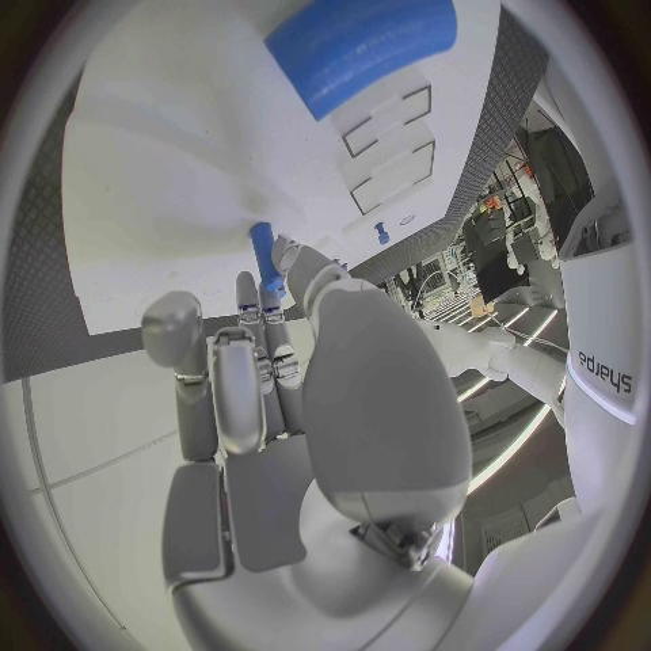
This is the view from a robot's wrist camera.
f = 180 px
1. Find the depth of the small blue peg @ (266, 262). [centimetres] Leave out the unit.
11.7
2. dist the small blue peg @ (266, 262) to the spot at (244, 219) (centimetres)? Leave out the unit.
3.4
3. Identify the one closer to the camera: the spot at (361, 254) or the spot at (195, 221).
spot at (195, 221)
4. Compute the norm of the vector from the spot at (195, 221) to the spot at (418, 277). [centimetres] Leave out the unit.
81.6
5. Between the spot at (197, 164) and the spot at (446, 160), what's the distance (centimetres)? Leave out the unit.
21.3
